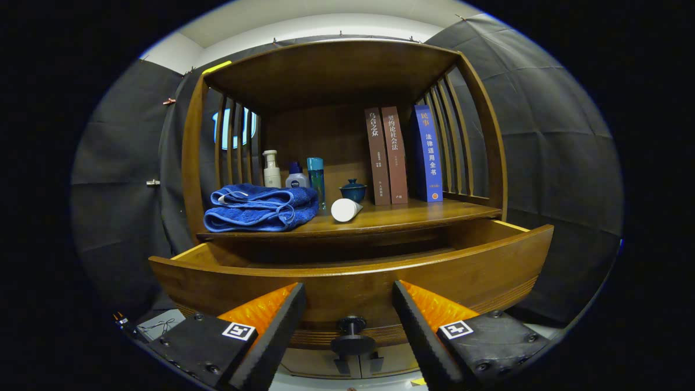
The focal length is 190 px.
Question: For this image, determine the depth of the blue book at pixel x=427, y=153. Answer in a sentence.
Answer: Relative to the camera, the blue book at pixel x=427, y=153 sits at a depth of 40.1 centimeters.

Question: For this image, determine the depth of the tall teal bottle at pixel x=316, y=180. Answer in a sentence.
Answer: Relative to the camera, the tall teal bottle at pixel x=316, y=180 sits at a depth of 46.0 centimeters.

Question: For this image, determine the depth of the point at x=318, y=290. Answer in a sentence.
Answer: Relative to the camera, the point at x=318, y=290 sits at a depth of 12.8 centimeters.

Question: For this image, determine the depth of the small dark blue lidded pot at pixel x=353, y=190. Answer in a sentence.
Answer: Relative to the camera, the small dark blue lidded pot at pixel x=353, y=190 sits at a depth of 47.3 centimeters.

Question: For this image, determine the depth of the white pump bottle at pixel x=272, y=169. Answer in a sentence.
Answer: Relative to the camera, the white pump bottle at pixel x=272, y=169 sits at a depth of 46.2 centimeters.

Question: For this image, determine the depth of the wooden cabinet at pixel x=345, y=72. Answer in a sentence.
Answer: Relative to the camera, the wooden cabinet at pixel x=345, y=72 sits at a depth of 36.4 centimeters.

